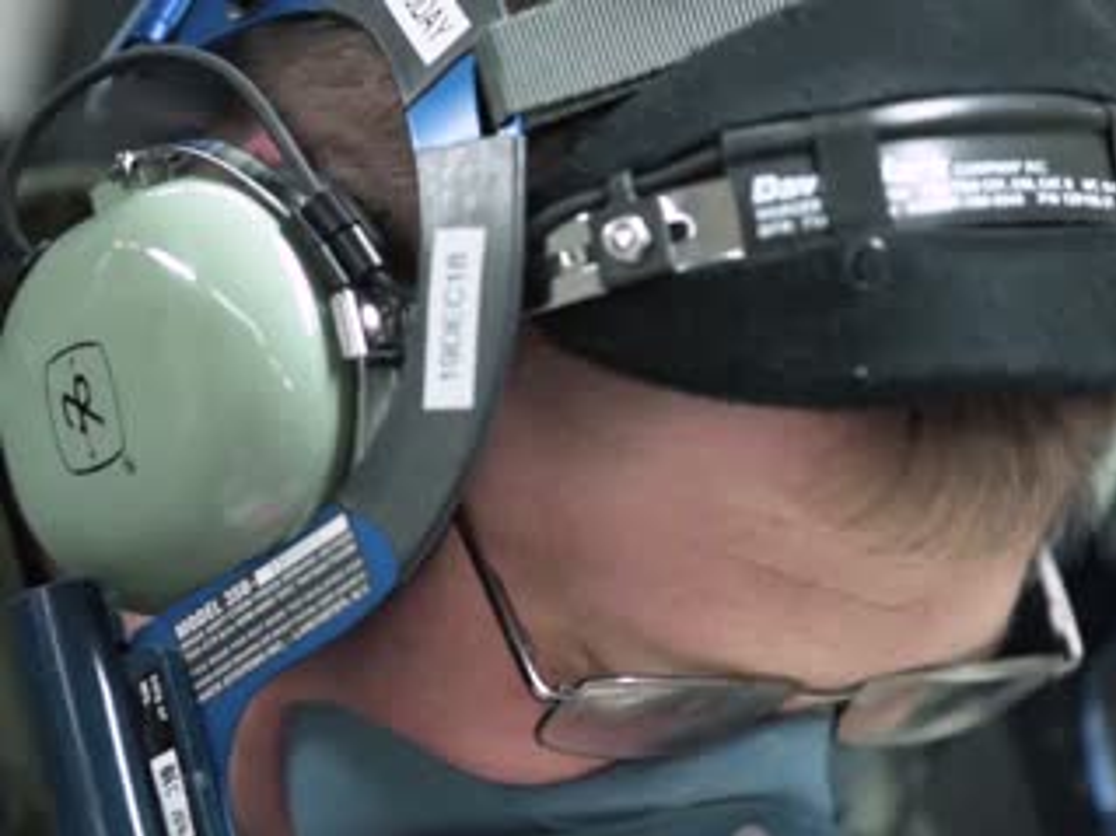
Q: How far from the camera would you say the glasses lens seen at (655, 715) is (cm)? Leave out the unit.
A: 84.8
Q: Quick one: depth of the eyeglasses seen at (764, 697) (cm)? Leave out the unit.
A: 85.1
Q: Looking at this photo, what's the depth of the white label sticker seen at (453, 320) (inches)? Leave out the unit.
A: 30.4
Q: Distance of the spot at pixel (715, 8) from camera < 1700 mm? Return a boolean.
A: true
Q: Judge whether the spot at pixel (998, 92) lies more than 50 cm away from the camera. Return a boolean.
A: true
